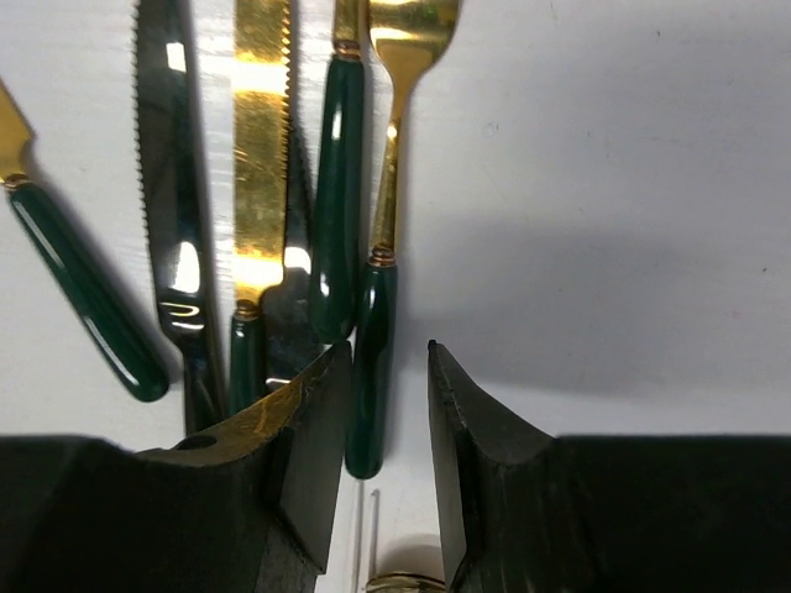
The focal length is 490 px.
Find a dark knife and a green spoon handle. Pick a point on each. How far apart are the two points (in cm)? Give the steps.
Dark knife: pixel (168, 153), depth ≈ 14.4 cm
Green spoon handle: pixel (127, 351), depth ≈ 16.7 cm
Gap in the image plane ≈ 6.7 cm
Depth gap = 16.7 - 14.4 = 2.3 cm
Total distance = √(gap in the image plane² + depth gap²) = √(6.7² + 2.3²) = 7.1 cm
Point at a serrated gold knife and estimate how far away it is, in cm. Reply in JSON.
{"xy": [262, 31], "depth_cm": 12.7}
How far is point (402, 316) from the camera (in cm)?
15.8
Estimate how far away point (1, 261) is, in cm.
17.0
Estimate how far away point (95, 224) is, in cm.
15.9
